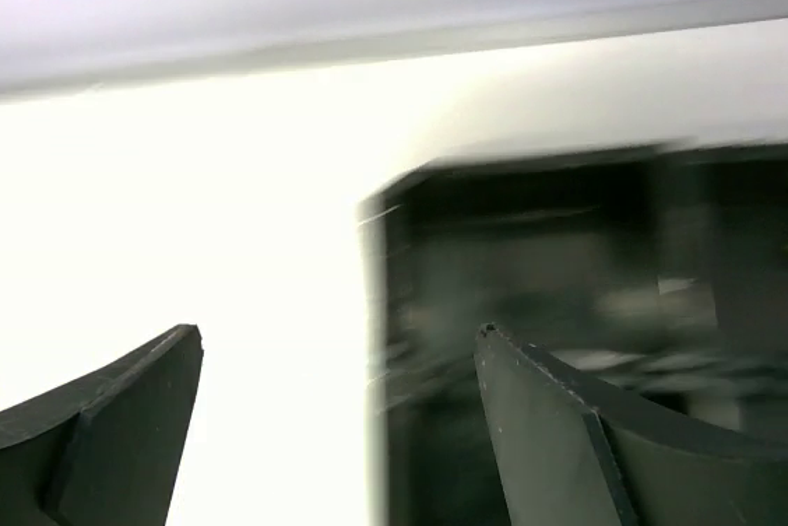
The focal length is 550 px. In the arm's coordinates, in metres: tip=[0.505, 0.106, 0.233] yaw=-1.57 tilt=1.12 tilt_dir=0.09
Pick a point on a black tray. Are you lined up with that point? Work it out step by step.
Black tray: at (523, 290)
Spot straight below the gripper: (393, 371)
Error right in the image ≈ 0.082 m
Error up in the image ≈ 0.055 m
Image right, in the arm's axes = (cos(yaw), sin(yaw)) = (cos(-1.57), sin(-1.57)) = (0.001, -1.000)
Image up, in the arm's axes = (-sin(yaw), cos(yaw)) = (1.000, 0.001)
Move = error right * image right + error up * image up = 0.082 * (0.001, -1.000) + 0.055 * (1.000, 0.001) = (0.055, -0.082) m
Goal = tip + move = (0.505, 0.106) + (0.055, -0.082) = (0.560, 0.024) m
Length of the move = sqrt(0.055^2 + (-0.082)^2) = 0.099 m
Lined up (within 0.02 m)? 0.099 >= 0.02, so no
